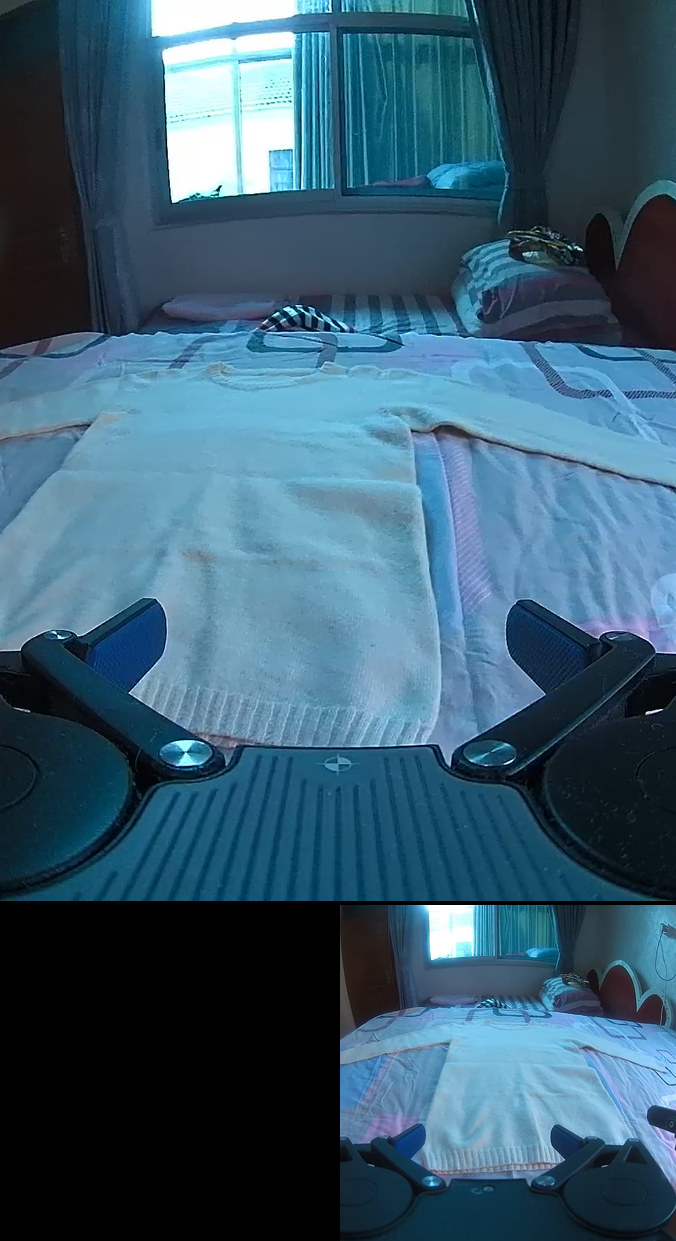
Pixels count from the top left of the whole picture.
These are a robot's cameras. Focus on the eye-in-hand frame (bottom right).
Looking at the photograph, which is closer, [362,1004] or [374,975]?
[374,975]

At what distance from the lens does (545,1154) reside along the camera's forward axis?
0.855ft

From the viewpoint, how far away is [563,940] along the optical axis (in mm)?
1811

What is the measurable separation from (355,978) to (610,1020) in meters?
2.900

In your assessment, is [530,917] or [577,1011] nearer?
[577,1011]

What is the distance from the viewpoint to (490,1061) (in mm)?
465

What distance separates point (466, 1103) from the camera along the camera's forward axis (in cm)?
34.5

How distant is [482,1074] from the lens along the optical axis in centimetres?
41.9

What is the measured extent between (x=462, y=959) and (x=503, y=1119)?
2248mm

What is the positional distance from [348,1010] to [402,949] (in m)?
1.268

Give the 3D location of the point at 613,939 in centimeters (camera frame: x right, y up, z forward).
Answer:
(119.5, 146.1, 149.0)

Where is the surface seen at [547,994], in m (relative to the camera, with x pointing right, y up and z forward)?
(0.431, 0.831, 1.901)

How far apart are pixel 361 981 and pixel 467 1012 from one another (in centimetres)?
224.8

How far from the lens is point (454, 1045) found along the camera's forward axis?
519 millimetres

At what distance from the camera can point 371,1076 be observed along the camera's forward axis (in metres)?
0.385

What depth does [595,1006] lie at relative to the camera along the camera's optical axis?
161.3 cm

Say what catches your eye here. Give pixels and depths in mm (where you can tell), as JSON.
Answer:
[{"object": "red scalloped headboard", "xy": [631, 995], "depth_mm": 1363}, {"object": "window", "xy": [488, 933]}, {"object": "striped cloth", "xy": [494, 1004]}, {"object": "cream knitted sweater", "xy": [515, 1080], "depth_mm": 407}, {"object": "pink cushion", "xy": [453, 999], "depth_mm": 1922}]

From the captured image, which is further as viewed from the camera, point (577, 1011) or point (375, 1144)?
point (577, 1011)
